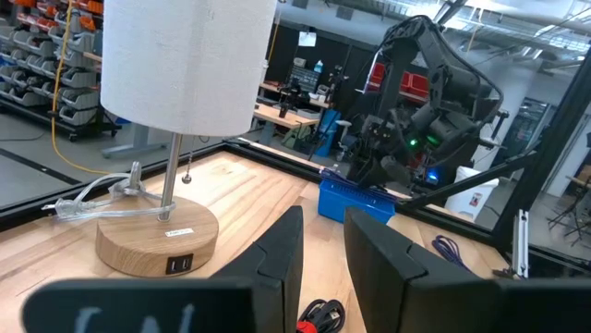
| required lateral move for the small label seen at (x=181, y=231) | left |
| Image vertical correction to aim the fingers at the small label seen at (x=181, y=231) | down |
